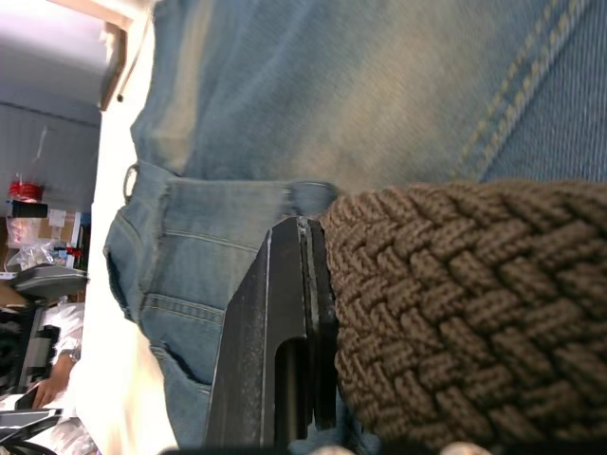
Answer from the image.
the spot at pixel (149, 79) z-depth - 0.53 m
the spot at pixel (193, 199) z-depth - 0.29 m
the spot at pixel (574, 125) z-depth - 0.12 m
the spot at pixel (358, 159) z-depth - 0.19 m
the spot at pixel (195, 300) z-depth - 0.27 m
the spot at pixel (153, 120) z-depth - 0.46 m
